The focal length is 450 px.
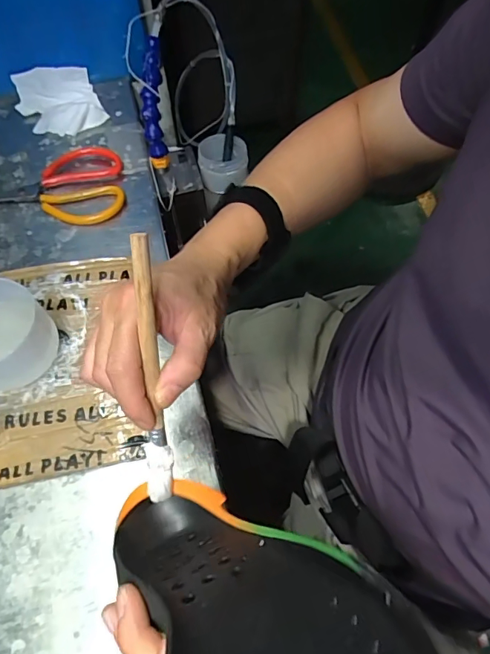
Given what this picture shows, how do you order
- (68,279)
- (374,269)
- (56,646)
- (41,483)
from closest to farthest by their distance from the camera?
(56,646), (41,483), (68,279), (374,269)

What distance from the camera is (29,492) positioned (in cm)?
42.1

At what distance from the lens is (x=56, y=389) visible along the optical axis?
453 mm

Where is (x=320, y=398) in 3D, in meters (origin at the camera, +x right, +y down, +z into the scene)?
(0.077, 0.073, 0.463)

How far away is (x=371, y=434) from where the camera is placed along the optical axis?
353 mm

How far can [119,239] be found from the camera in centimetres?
55.1

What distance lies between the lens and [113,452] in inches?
16.61

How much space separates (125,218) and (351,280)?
107.9 centimetres

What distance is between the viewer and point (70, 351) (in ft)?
1.555

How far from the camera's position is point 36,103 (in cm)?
64.7

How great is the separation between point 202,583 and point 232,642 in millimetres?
50

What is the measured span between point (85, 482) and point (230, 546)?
20.7 cm

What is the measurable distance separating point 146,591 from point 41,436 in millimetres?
246

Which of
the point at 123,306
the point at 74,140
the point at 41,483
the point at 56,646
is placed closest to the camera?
the point at 123,306

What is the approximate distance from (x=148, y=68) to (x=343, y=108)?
277 mm

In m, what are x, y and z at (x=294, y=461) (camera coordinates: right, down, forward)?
(0.050, 0.137, 0.463)

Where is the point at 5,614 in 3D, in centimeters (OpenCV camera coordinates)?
(-20.0, 24.0, 38.0)

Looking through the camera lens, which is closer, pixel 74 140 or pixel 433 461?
pixel 433 461

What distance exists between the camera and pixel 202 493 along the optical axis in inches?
12.25

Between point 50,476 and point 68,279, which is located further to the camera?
point 68,279

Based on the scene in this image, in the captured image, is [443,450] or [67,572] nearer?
[443,450]

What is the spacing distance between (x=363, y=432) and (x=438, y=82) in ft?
0.854

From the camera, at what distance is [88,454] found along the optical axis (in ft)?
1.388
